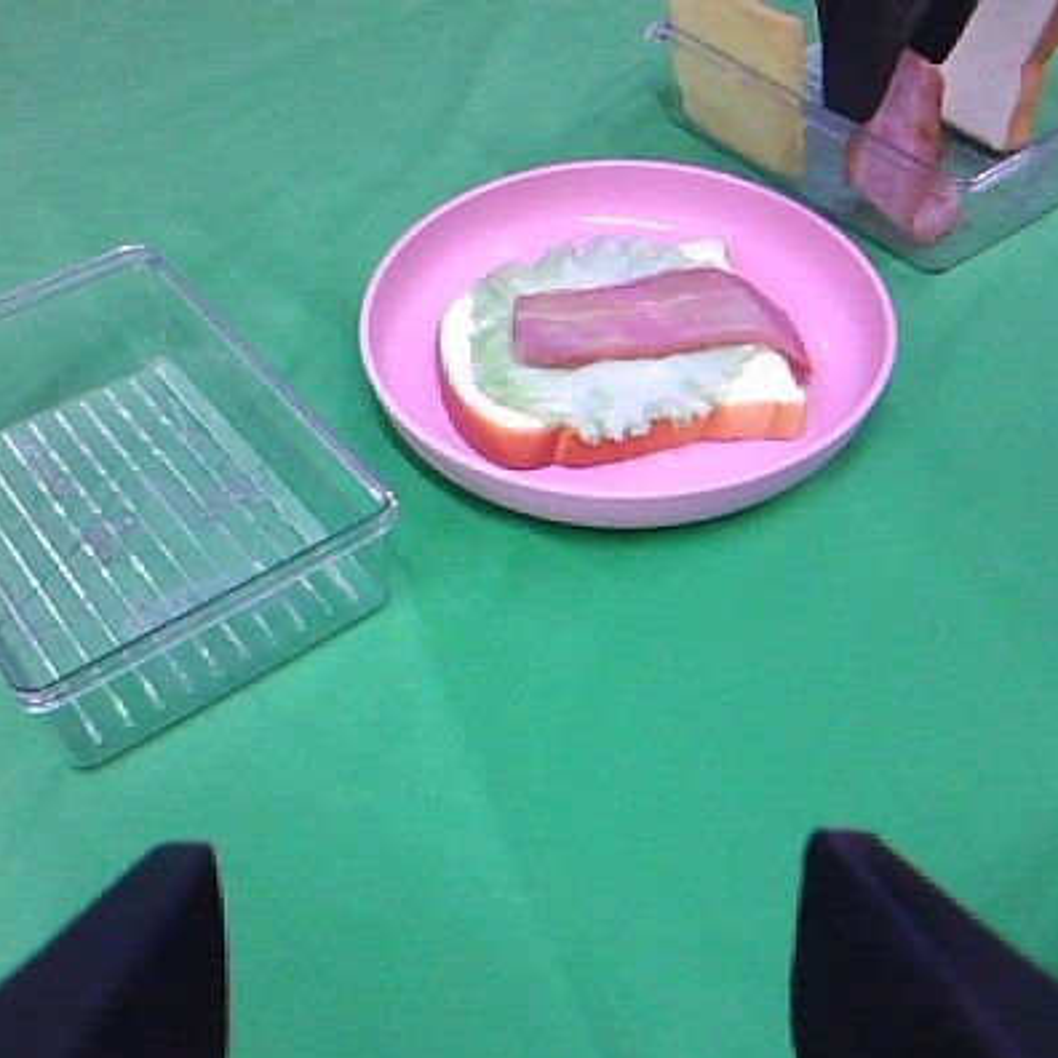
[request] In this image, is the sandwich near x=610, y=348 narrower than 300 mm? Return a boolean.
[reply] True
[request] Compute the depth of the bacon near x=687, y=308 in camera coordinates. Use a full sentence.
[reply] The camera is separated from the bacon near x=687, y=308 by 518 mm.
